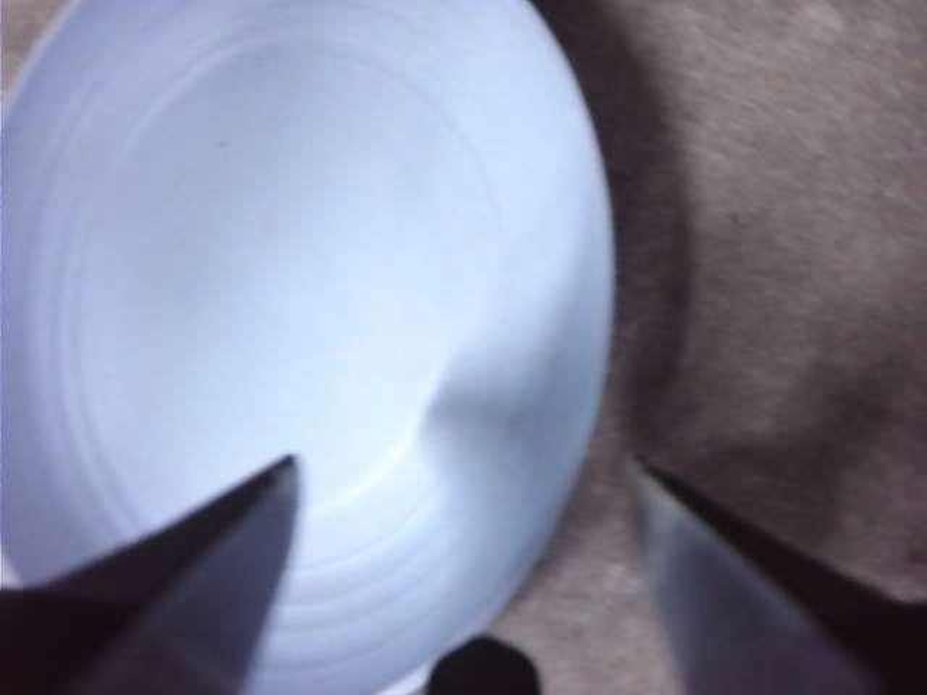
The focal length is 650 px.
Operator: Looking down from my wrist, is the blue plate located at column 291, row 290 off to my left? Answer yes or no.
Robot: Yes
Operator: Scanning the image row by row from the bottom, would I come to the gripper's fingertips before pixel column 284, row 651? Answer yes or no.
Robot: No
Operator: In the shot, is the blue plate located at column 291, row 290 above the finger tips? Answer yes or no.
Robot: Yes
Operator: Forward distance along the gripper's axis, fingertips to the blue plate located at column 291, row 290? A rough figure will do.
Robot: 5 centimetres
